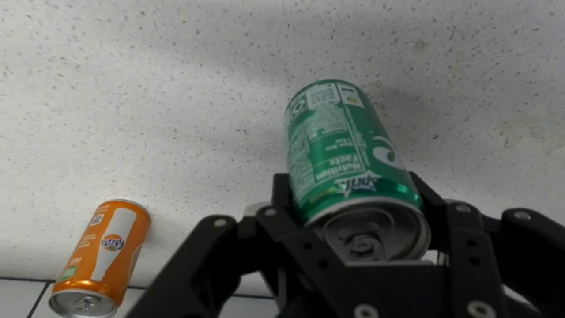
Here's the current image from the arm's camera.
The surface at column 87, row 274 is ninety millimetres above the work surface.
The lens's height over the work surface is two hundred forty-eight millimetres.
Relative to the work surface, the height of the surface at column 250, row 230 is one hundred seventy-one millimetres.
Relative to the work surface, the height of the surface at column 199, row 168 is zero millimetres.
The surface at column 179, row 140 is zero millimetres above the work surface.
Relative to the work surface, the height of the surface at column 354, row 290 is two hundred nine millimetres.
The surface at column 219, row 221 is one hundred seventy-one millimetres above the work surface.
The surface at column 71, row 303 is one hundred two millimetres above the work surface.
